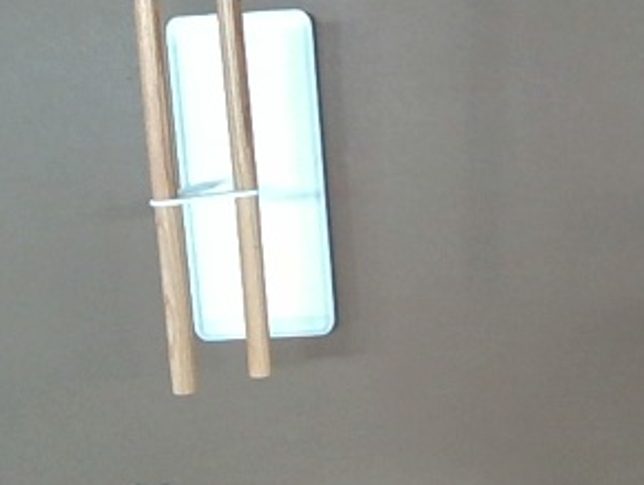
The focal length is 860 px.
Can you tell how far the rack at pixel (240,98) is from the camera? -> 549 millimetres.
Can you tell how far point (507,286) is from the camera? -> 634 millimetres.
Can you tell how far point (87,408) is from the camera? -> 712 millimetres.
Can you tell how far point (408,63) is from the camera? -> 626 millimetres.
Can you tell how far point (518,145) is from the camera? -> 618 millimetres.
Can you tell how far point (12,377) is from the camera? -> 720 millimetres.
